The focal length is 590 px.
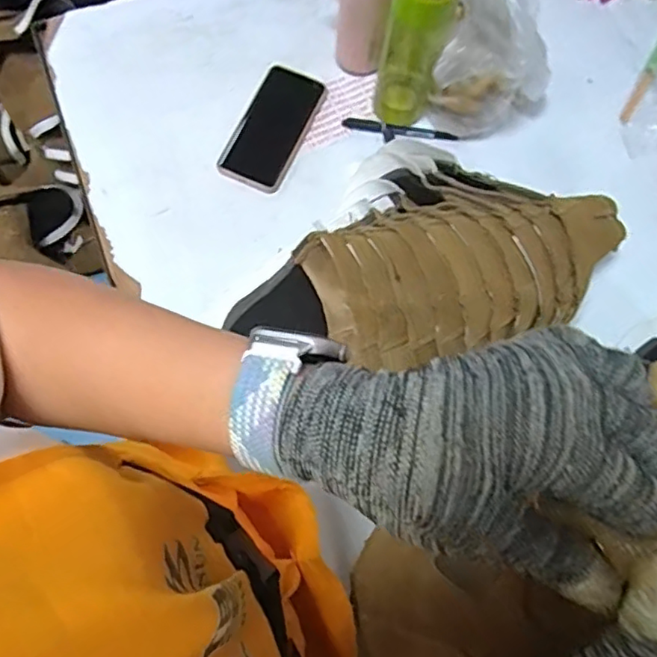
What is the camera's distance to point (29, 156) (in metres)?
1.504

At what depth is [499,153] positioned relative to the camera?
76.7 cm

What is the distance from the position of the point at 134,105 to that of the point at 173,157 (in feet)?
0.312

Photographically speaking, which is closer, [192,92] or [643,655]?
[643,655]

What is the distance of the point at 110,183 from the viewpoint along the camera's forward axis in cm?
72.2

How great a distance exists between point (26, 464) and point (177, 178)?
0.564m

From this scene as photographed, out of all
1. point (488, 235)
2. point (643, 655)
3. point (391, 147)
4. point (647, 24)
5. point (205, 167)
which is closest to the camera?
point (643, 655)

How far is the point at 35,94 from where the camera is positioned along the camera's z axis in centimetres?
135.7

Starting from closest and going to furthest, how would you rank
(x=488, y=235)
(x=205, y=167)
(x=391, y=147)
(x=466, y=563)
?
(x=466, y=563) → (x=488, y=235) → (x=391, y=147) → (x=205, y=167)

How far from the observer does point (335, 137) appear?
75.7cm

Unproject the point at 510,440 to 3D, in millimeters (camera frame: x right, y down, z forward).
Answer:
(62, 39, 202)

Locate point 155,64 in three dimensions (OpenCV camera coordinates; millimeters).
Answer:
(-226, -340, 789)

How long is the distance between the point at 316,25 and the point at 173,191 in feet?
1.055

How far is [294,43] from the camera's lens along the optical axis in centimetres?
81.9

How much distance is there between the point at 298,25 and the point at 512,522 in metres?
0.792

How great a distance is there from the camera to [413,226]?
1.772 feet

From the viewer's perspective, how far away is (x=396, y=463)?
0.701 feet

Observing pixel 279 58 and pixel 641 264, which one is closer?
pixel 641 264

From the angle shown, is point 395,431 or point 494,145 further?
point 494,145

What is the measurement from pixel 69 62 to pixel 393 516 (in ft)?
2.580

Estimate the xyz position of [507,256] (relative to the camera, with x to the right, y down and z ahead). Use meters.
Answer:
(0.158, -0.062, 0.537)

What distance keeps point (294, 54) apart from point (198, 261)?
1.050 feet

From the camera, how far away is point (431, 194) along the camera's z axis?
59.2cm
